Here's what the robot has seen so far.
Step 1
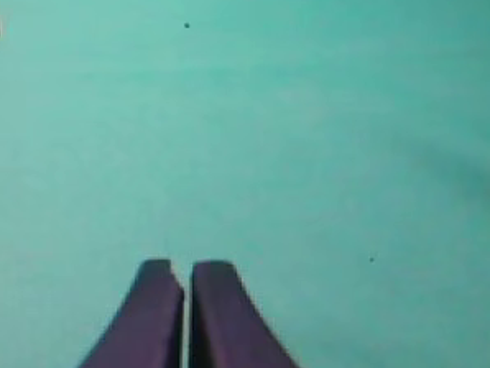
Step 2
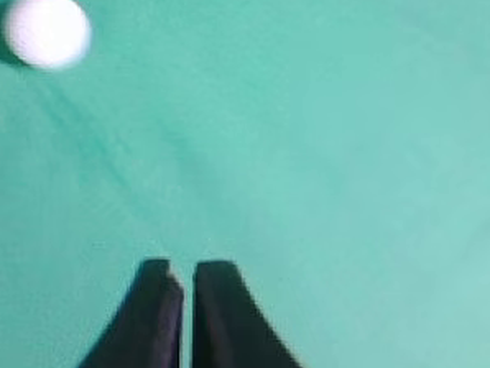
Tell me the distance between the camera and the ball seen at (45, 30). Approx. 43.4cm.
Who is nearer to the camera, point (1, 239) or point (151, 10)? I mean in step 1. Point (1, 239).
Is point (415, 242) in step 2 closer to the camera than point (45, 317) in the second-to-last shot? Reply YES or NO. NO.
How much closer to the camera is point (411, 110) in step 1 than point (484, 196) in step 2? 7.7cm.
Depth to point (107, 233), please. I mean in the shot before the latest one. Approx. 29.6cm.
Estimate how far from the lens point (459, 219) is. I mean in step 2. Approx. 42.4cm.
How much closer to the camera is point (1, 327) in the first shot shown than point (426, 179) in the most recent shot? 16.2cm.
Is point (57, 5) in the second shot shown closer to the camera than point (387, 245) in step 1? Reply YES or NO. NO.
